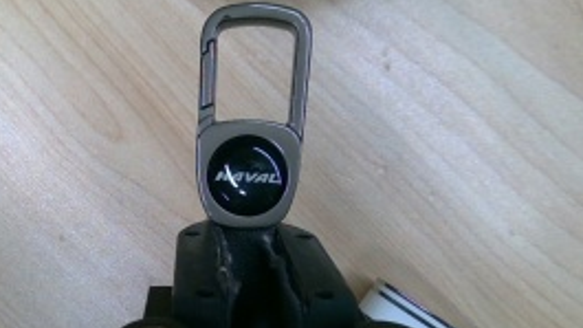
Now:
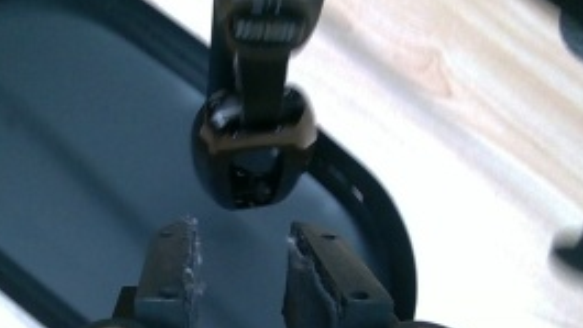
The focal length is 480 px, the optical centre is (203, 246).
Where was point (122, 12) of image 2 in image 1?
out of view
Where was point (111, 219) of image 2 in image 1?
out of view
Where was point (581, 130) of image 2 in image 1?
out of view
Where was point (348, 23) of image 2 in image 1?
out of view
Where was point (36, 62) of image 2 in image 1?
out of view
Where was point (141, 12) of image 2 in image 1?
out of view
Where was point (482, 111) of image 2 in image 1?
out of view
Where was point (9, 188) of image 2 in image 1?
out of view
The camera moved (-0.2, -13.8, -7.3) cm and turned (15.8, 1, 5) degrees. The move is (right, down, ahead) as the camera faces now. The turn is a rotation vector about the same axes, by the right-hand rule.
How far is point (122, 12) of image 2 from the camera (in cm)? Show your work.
In image 1: out of view, so can't triangulate
Depth: about 25.8 cm
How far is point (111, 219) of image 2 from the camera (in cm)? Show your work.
In image 1: out of view, so can't triangulate
Depth: about 25.2 cm
